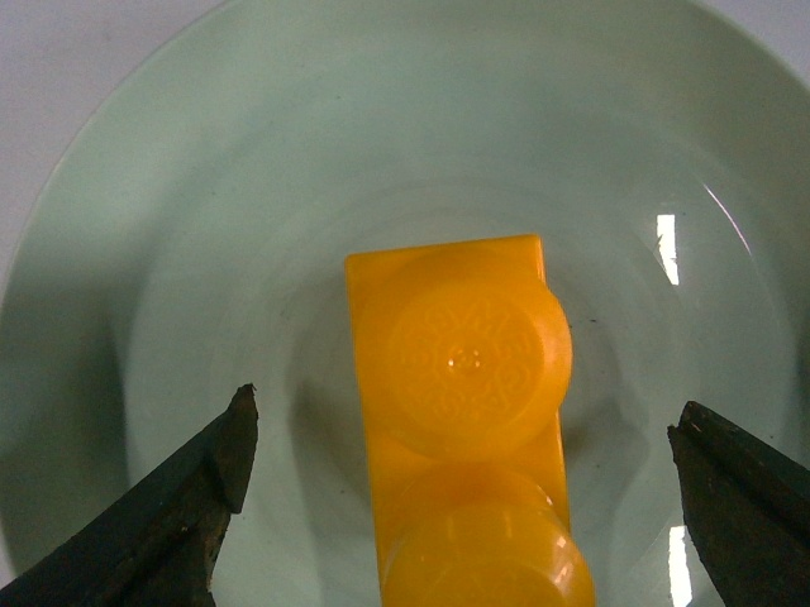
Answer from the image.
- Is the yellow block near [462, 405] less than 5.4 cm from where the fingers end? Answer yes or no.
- yes
